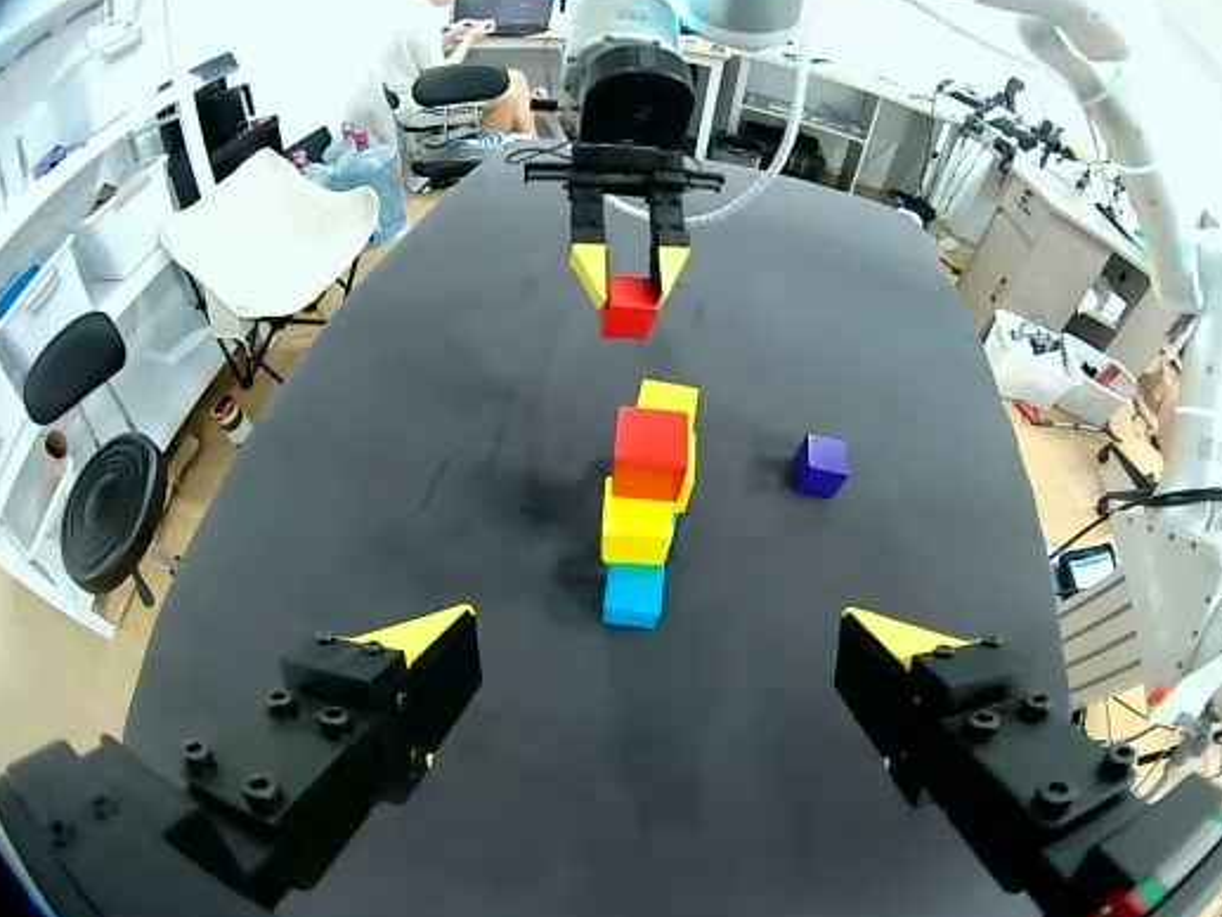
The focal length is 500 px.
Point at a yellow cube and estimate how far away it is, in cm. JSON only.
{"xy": [637, 523], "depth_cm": 21.6}
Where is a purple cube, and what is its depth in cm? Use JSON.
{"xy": [819, 469], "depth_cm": 32.3}
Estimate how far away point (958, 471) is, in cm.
37.5
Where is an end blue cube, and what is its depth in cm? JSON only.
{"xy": [637, 587], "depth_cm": 25.7}
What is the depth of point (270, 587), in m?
0.24
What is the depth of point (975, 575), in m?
0.32
